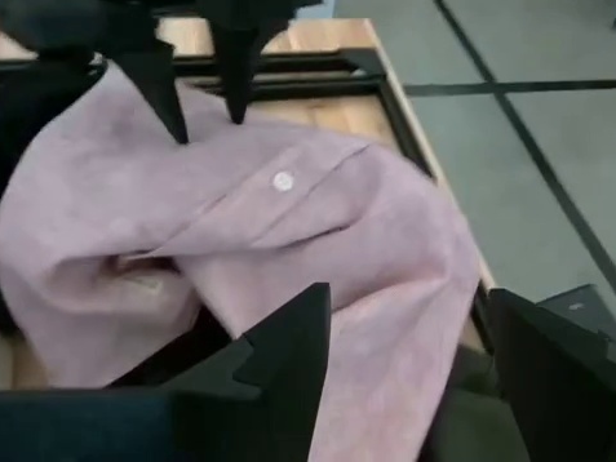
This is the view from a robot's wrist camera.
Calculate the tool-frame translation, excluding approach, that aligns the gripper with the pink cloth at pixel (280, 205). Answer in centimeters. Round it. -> 7cm left / 2cm down.
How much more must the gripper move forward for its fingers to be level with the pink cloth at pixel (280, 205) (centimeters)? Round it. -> 16cm.
